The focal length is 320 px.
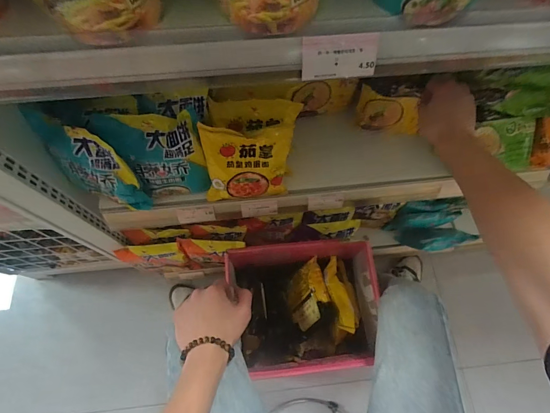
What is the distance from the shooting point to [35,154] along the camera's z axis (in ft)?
1.580

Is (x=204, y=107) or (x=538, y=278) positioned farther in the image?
(x=204, y=107)

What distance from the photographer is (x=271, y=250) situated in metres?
0.684

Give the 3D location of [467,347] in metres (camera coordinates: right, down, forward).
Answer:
(0.613, 0.452, 1.011)

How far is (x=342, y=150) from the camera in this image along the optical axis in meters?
0.764

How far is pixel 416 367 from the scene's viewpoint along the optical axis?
0.454 meters

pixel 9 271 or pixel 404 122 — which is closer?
pixel 404 122

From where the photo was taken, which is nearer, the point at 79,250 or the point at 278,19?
the point at 278,19

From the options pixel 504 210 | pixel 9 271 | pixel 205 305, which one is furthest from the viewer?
pixel 9 271

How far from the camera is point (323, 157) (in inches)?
30.40

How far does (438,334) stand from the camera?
0.475m

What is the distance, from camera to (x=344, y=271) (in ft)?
2.446

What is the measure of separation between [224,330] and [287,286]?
364 mm

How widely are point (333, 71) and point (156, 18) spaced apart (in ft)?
0.527

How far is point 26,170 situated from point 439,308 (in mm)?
667

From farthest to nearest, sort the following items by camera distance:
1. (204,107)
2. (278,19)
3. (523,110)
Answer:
(523,110) > (204,107) > (278,19)

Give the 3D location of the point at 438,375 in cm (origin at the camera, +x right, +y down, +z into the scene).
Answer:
(23.3, 24.0, 45.0)

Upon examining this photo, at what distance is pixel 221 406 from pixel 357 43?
46.1 centimetres

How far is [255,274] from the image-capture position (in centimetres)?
73.0

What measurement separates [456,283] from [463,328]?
0.469ft

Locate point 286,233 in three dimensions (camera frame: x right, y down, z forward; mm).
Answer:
(31, 74, 856)

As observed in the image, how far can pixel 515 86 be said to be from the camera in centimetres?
52.6

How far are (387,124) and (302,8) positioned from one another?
407 millimetres
